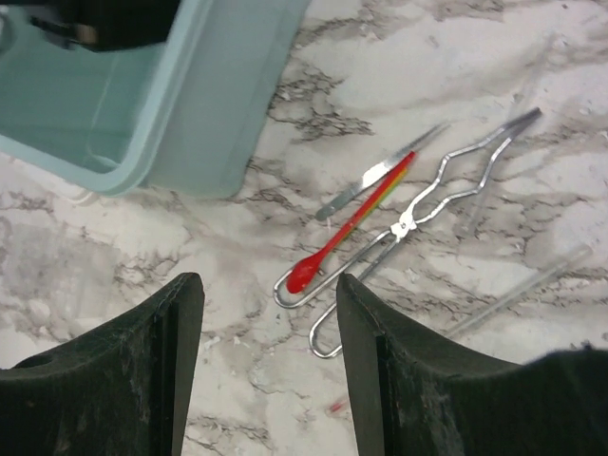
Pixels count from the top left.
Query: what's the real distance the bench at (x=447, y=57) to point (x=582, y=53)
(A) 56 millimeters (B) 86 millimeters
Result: B
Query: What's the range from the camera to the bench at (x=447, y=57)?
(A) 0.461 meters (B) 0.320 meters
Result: B
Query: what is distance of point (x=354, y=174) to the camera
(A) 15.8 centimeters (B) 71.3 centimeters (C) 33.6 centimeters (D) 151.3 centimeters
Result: C
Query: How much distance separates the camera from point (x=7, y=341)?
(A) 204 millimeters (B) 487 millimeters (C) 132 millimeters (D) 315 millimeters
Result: B
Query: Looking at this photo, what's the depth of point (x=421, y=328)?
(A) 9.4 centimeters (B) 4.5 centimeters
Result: A
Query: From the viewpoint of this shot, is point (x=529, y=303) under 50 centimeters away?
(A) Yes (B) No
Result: A
